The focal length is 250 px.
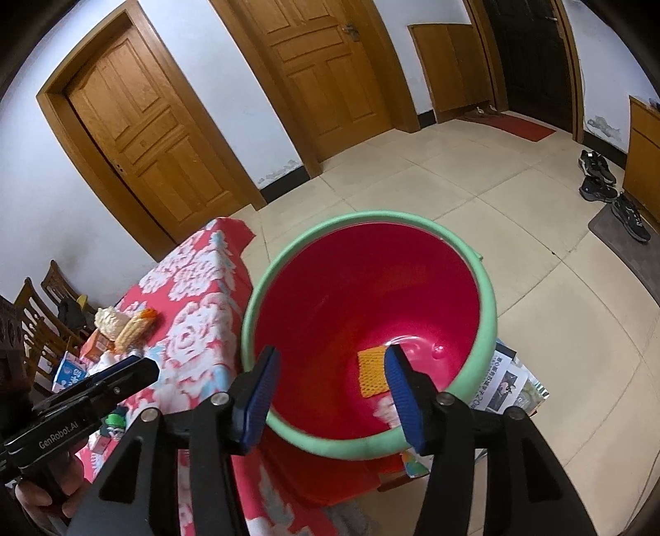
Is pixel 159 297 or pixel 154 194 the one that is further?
pixel 154 194

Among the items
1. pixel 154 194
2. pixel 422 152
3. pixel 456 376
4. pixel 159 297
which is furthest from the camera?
pixel 154 194

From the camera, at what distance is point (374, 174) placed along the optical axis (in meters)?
1.397

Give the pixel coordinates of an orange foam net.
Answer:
[371,371]

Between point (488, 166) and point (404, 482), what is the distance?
1.449 meters

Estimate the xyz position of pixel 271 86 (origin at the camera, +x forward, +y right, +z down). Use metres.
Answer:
(1.167, -0.366, -1.229)

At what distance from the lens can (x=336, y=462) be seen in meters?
0.242

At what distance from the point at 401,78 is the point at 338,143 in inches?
29.28

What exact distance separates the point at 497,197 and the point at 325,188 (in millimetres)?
1008

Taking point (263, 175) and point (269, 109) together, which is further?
point (263, 175)

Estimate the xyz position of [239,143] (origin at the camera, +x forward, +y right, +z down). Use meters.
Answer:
(1.351, -0.578, -0.912)

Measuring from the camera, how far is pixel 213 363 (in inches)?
7.71

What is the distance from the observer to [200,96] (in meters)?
1.046

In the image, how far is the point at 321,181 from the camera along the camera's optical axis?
1.591 metres

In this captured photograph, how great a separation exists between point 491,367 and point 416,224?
268mm

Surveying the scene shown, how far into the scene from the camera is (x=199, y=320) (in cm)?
24.5

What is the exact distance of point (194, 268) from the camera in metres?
0.330

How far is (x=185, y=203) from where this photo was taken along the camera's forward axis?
1.676 meters
